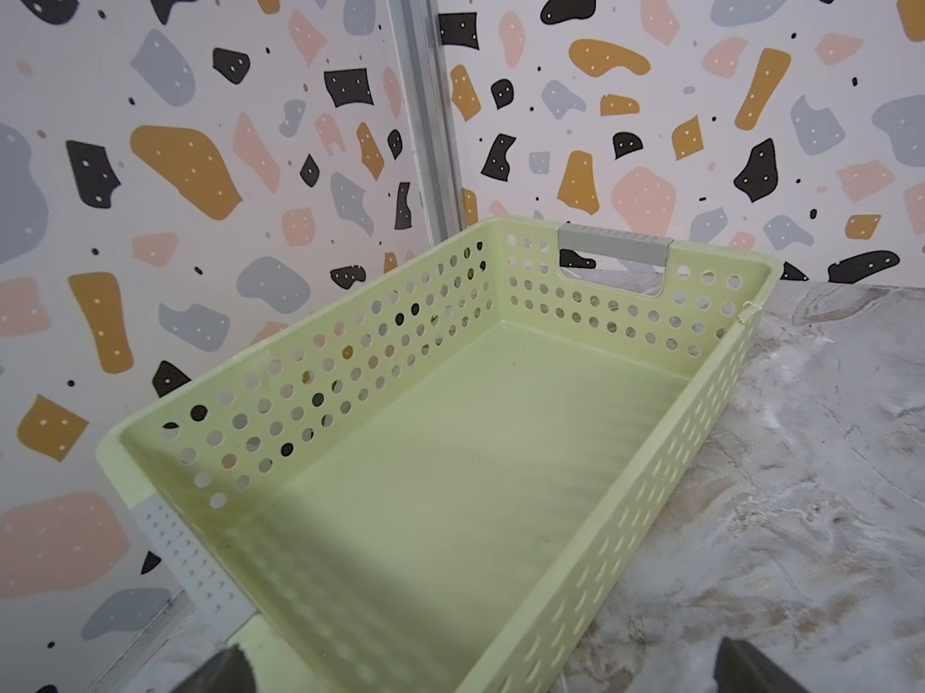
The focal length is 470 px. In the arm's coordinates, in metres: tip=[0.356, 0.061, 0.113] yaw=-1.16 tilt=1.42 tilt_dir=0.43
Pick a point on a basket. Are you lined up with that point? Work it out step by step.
Basket: pixel (398, 490)
Spot straight below the gripper: below the picture
Gap right in the picture: about -0.058 m
Gap up in the picture: about 0.152 m
Picture right, in the arm's axes = (cos(yaw), sin(yaw)) = (cos(-1.16), sin(-1.16)) = (0.399, -0.917)
Picture up, in the arm's axes = (-sin(yaw), cos(yaw)) = (0.917, 0.399)
Move = gap right * picture right + gap up * picture up = -0.058 * (0.399, -0.917) + 0.152 * (0.917, 0.399) = (0.116, 0.114) m
Target = tip + move = (0.356, 0.061) + (0.116, 0.114) = (0.472, 0.175) m
Distance to move = sqrt(0.116^2 + 0.114^2) = 0.163 m
Lined up (within 0.02 m)? 0.163 >= 0.02, so no
